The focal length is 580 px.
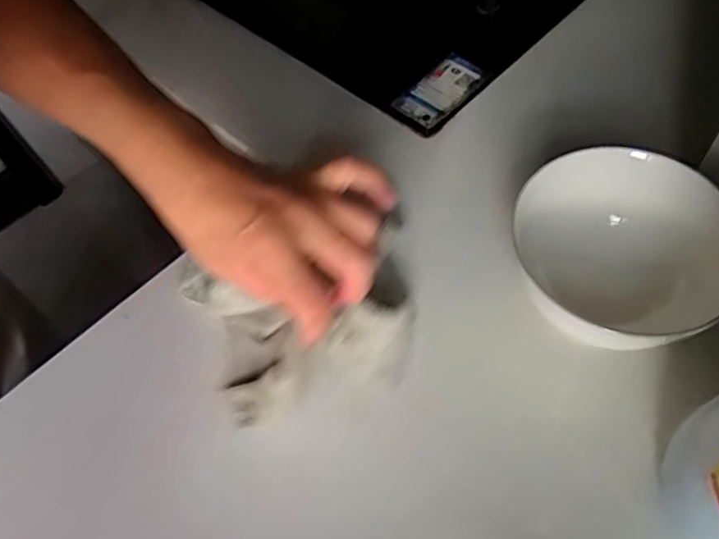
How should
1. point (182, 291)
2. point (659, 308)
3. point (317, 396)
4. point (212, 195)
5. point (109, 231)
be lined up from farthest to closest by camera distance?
point (109, 231) → point (182, 291) → point (317, 396) → point (659, 308) → point (212, 195)

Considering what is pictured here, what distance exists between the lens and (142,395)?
41.9 centimetres

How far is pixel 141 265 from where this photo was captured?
62.69 inches

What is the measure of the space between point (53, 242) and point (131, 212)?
0.21m

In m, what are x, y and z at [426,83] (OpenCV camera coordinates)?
(0.056, -0.156, 0.490)

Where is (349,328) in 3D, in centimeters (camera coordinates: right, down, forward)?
(-0.6, 3.5, 34.6)

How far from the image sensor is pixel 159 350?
0.42 metres

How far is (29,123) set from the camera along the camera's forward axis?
148.1cm

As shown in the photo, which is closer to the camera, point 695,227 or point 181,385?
point 695,227

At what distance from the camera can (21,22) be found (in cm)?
31.6

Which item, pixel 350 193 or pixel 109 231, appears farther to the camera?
pixel 109 231

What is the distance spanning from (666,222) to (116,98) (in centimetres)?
32.8

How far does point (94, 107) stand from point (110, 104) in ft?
0.04

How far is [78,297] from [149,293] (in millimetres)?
1258

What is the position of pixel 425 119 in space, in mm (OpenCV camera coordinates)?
(54, -122, 473)

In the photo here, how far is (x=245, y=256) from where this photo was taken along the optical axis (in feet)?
0.99

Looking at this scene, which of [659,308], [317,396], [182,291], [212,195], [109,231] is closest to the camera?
[212,195]

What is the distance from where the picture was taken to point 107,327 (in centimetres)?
42.1

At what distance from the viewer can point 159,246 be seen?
1602 millimetres

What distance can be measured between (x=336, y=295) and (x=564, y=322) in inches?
5.09

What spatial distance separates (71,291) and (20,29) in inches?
53.20

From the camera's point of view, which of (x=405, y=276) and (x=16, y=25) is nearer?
(x=16, y=25)

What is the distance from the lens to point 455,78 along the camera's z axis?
1.605 feet
